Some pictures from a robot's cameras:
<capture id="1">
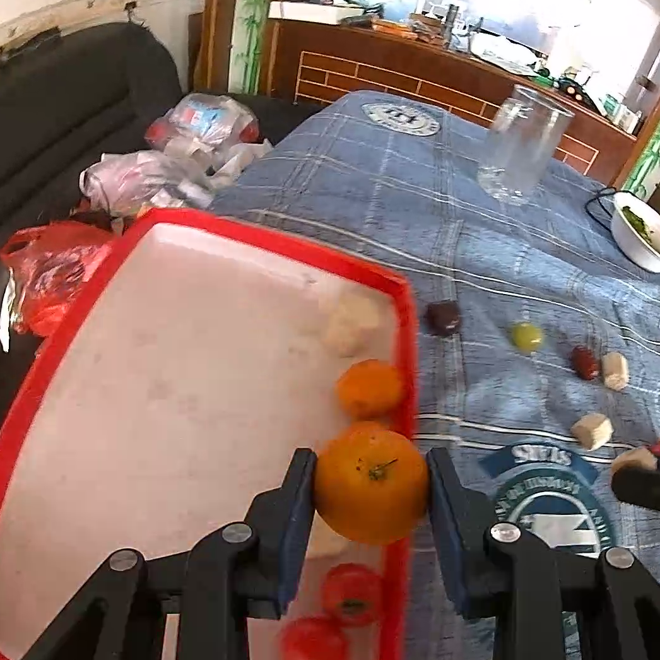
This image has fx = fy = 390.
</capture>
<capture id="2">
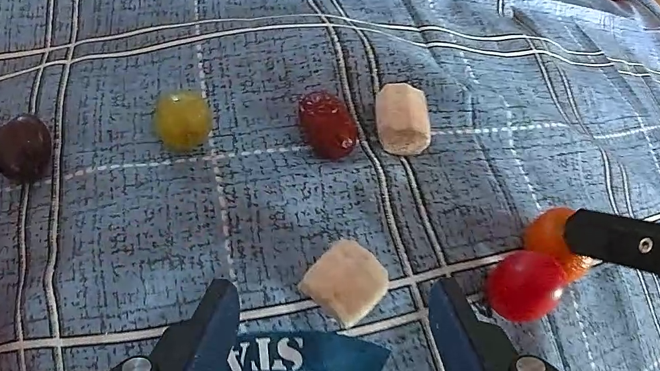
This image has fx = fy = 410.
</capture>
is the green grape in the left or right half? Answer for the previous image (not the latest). Right.
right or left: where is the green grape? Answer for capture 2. Left.
